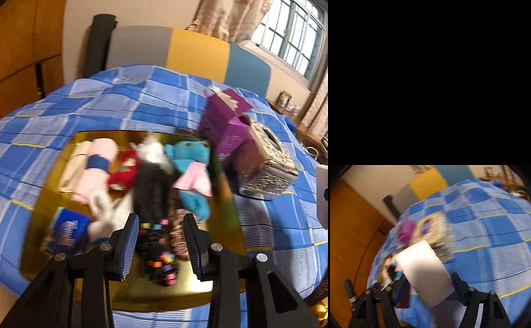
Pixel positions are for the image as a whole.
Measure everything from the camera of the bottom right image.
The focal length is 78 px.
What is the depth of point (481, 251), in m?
0.20
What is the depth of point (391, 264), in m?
0.35
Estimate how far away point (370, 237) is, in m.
0.95
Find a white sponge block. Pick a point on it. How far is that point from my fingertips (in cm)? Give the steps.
Where the fingertips would meet: pixel (430, 274), depth ≈ 12.9 cm
White sponge block: pixel (422, 269), depth ≈ 10.4 cm
Forward = object depth − fingertip depth = 10.4 − 12.9 = -2.5 cm
Right of the fingertips ≈ -1.1 cm
Down from the fingertips ≈ -1.4 cm
Distance = √(forward² + right² + down²) = √((-2.5)² + (-1.1)² + (-1.4)²) = 3.1 cm
